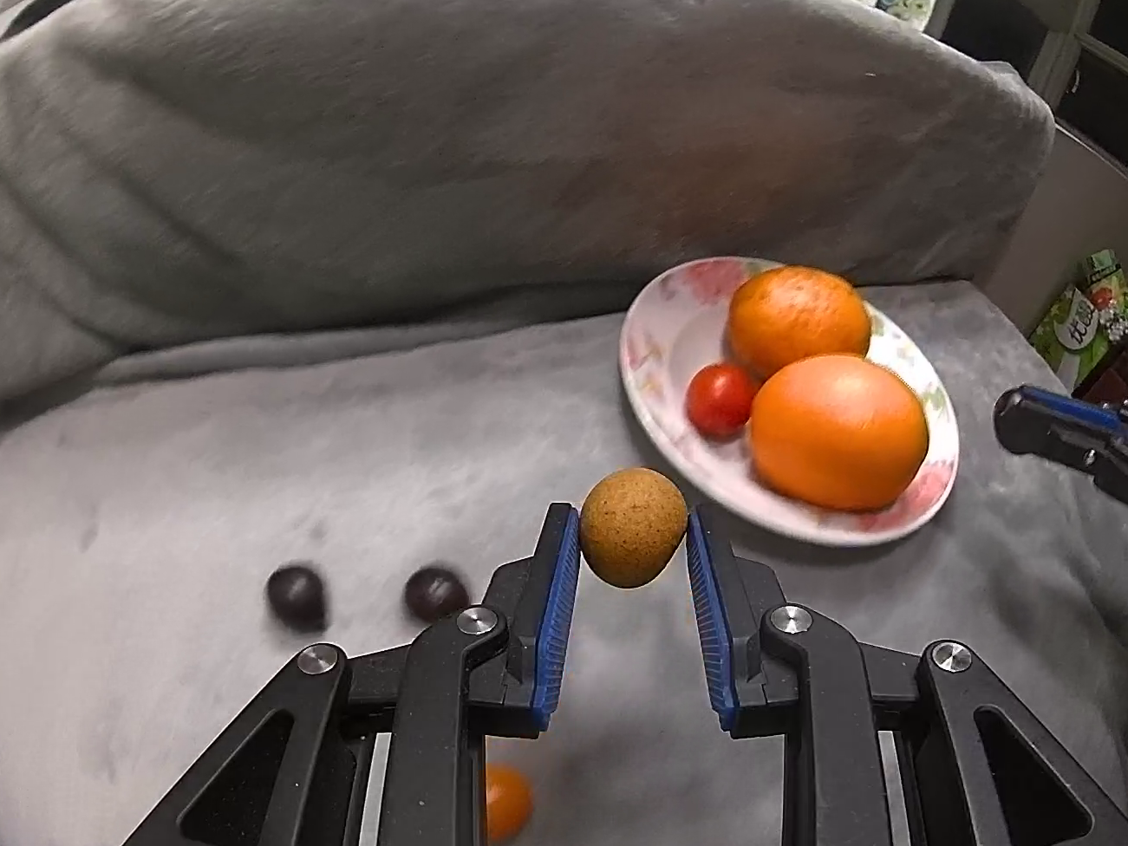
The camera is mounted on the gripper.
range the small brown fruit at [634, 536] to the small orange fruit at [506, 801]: 3.7 inches
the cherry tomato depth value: 8.9 inches
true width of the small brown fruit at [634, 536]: 1.1 inches
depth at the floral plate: 9.5 inches
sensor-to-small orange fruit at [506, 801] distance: 4.5 inches
